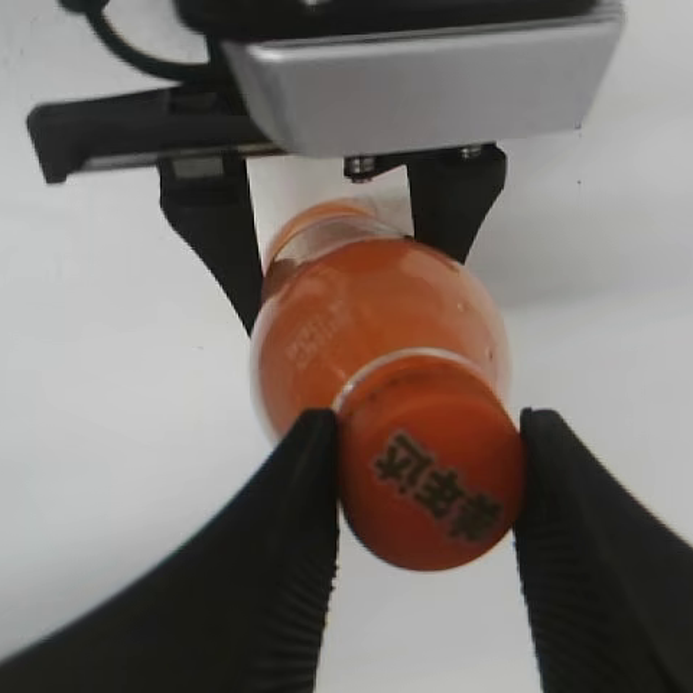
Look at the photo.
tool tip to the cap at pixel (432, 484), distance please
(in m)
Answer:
0.015 metres.
